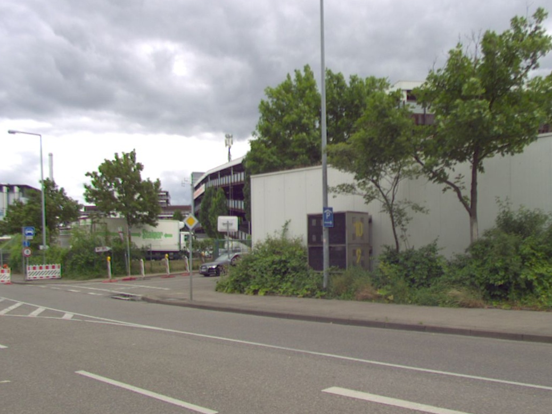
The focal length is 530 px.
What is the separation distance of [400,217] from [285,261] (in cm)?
441

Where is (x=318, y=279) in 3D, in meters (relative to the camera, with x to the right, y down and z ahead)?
(1.40, 2.32, 17.43)

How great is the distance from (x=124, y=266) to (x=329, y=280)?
82.1 ft

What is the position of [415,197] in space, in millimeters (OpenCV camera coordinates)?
(4752, -319, 17864)

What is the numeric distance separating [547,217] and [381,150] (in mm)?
4810

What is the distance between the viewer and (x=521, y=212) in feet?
50.6

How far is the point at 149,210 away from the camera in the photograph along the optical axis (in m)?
41.7

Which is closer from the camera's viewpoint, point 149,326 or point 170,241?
point 149,326

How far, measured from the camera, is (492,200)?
52.8 ft

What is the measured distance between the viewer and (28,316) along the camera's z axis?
1395 centimetres

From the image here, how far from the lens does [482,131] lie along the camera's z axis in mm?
13388

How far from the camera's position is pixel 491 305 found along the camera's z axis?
12604 mm

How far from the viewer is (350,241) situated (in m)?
17.8

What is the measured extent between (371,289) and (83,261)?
87.2ft

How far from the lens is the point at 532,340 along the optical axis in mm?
9058

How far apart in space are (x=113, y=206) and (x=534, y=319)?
111 feet

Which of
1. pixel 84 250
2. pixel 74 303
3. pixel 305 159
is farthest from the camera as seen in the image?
pixel 84 250

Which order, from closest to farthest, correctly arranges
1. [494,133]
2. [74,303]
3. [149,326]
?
[149,326] → [494,133] → [74,303]

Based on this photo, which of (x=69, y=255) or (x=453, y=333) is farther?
(x=69, y=255)

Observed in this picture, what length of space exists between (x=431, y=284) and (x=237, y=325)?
21.4ft

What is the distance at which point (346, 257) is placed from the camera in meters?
17.7

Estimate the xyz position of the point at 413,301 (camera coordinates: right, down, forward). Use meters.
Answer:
(3.75, 2.49, 14.16)

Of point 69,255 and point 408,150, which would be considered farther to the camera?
point 69,255
